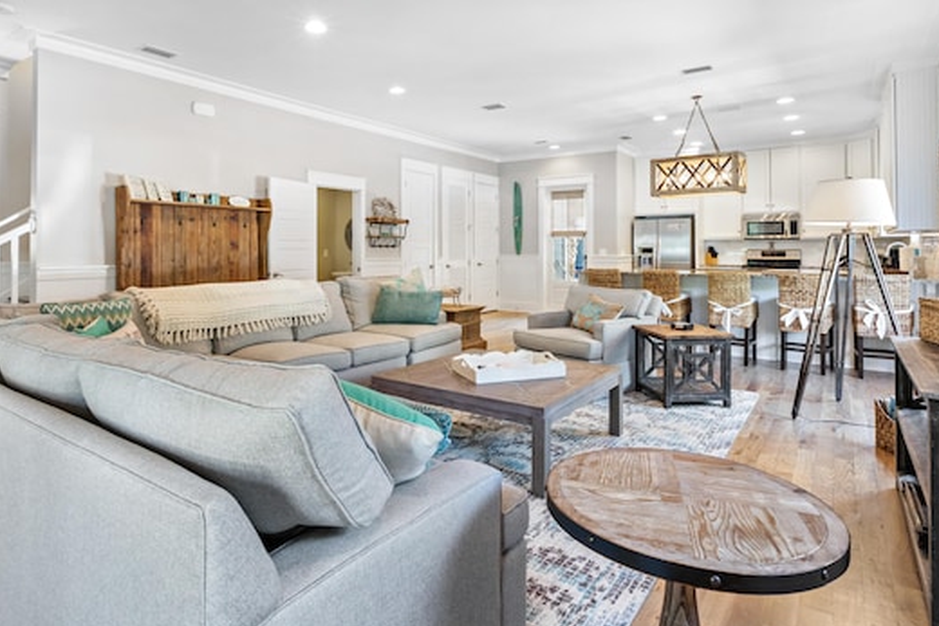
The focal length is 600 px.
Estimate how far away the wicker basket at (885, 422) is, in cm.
330.2
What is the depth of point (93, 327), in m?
2.841
